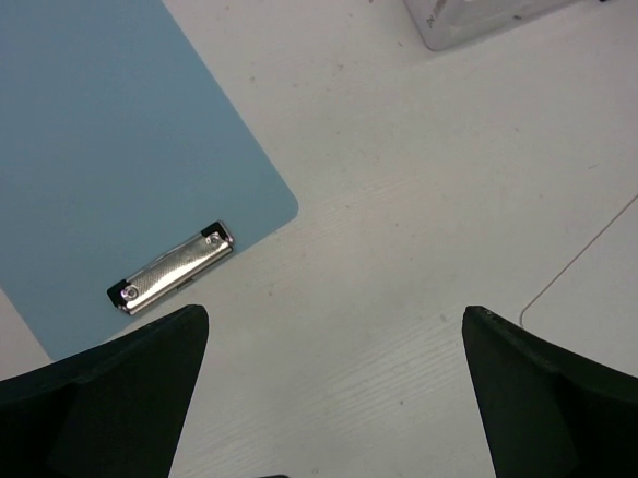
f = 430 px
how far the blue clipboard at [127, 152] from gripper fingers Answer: 26.9 cm.
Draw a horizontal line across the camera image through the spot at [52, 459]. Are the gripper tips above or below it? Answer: Above.
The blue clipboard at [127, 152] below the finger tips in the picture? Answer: No.
